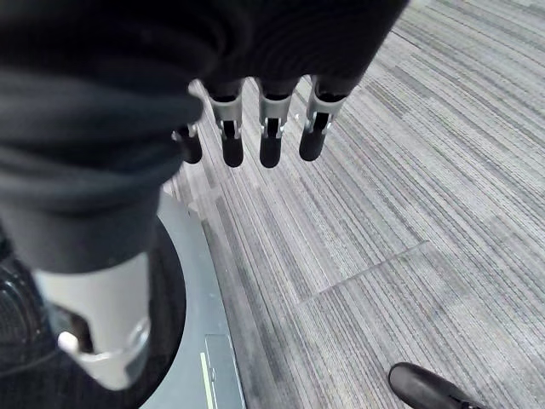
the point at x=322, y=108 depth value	13.6 cm
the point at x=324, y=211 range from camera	68.7 cm
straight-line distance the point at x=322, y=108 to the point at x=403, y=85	80.3 cm
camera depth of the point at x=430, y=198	59.8 cm
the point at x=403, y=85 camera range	77.0 cm
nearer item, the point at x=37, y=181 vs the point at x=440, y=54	the point at x=37, y=181
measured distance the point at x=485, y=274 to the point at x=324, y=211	34.5 cm
